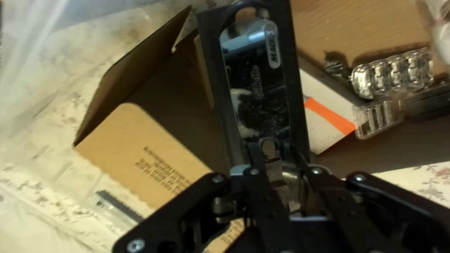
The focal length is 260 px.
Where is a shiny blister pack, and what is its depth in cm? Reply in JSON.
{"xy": [399, 74], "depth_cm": 33.3}
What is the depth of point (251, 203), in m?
0.100
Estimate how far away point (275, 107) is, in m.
0.167
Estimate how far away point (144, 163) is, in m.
0.249
